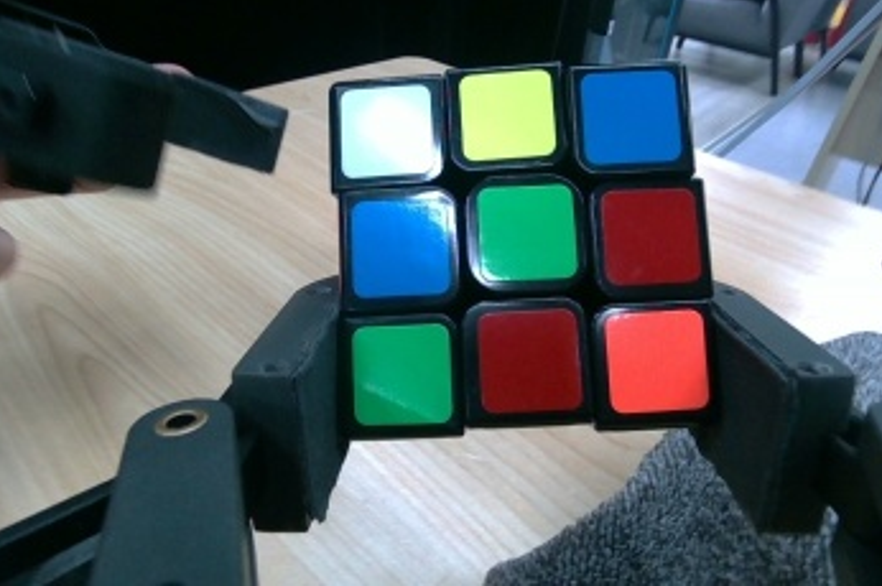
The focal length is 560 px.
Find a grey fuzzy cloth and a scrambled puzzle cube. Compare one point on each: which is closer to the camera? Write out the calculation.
Grey fuzzy cloth: at (669, 533), depth ≈ 15.3 cm
Scrambled puzzle cube: at (526, 273), depth ≈ 8.4 cm
Comparison: 8.4 < 15.3
Closer: scrambled puzzle cube
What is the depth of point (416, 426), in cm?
8.0
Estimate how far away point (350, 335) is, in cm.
8.1
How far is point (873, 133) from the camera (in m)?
1.329
